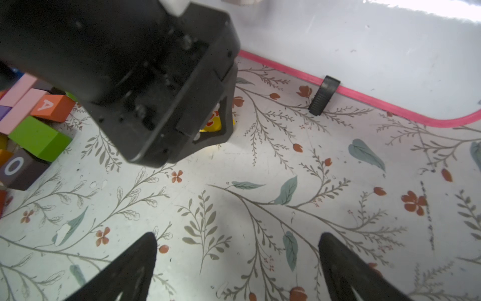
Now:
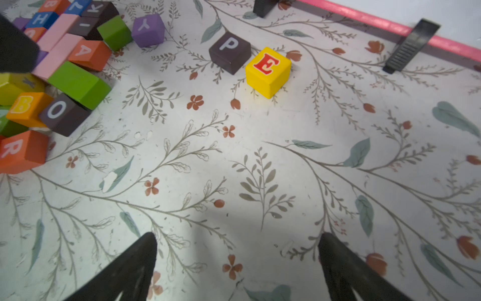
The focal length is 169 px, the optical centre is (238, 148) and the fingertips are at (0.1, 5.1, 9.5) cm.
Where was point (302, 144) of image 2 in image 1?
[240, 185]
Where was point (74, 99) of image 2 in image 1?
[33, 154]
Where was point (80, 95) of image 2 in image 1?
[38, 150]
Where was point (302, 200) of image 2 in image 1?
[237, 240]
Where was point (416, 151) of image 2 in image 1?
[335, 186]
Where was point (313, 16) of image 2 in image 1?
[255, 65]
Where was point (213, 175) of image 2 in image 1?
[160, 221]
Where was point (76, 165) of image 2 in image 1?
[31, 219]
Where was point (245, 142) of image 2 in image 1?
[191, 186]
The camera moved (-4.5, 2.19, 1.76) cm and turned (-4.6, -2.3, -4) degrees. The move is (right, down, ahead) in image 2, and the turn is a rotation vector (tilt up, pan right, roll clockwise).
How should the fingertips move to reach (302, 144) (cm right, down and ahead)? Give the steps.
Match in image 1: (240, 185)
Lens distortion: small
With the camera's turn undone = (240, 185) rotated by (4.6, 2.3, 4) degrees = (245, 171)
Shift in x = 245 − 302 = -57 px
Pixels from centre = 245 − 238 = 7 px
Depth = (focal length × move right − pixels from centre × move ahead) ÷ shift = (169 × (-4.5) − 7 × 1.76) ÷ (-57) = (-760.5 − 12.32) ÷ (-57) = -772.82 ÷ (-57) = 13.6 cm
Right of the camera = (x − centre x) × depth ÷ focal length = (302 − 238) × 13.6 ÷ 169 = 5.2 cm
Down from the camera = (y − centre y) × depth ÷ focal length = (144 − 148) × 13.6 ÷ 169 = -0.3 cm
From the fingertips = (right, down, depth) − fingertips = (5.2, -0.3, 13.6) − (0.1, 5.1, 9.5) = (5.1, -5.4, 4.1) cm
Would the fingertips close on that exact spot? no
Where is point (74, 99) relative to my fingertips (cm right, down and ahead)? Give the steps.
Match in image 1: (33, 154)
Lens distortion: small, but non-square pixels can throw off triangulation
Estimated depth ≈ 16.5 cm
Right of the camera ≈ -16.1 cm
Down from the camera ≈ -4.5 cm
From the fingertips = (right, down, depth) − fingertips = (-16.1, -4.5, 16.5) − (0.1, 5.1, 9.5) = (-16.2, -9.6, 7.0) cm
Would the fingertips close on that exact spot? no
